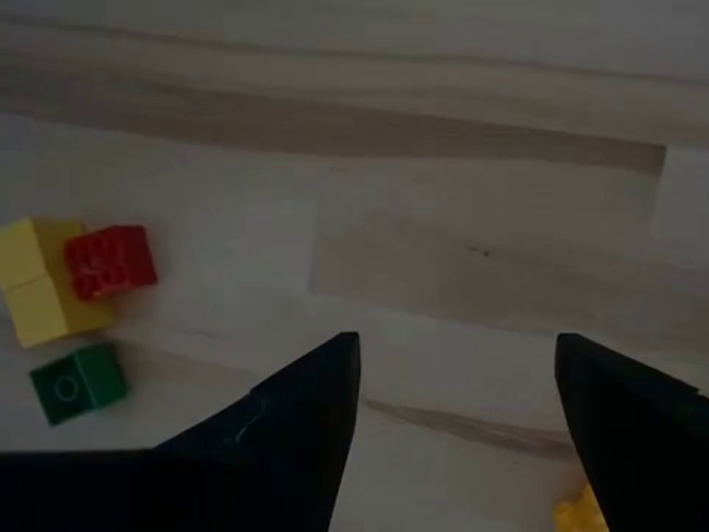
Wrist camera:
how far till the fingertips are even with the green block at (79, 383)
Reply in plain English. -> The green block at (79, 383) is 4.3 inches ahead.
Aligning with the green block at (79, 383). Lateral correction? Vertical correction? Reply in plain English. -> Translate 7.2 inches left and 3.3 inches down.
Determine the axial distance between the fingertips and the small yellow block at (52, 316). Reply in plain English. -> Approximately 4.4 inches.
Is the small yellow block at (52, 316) positioned to the left or right of the gripper in this frame? Reply in plain English. -> Left!
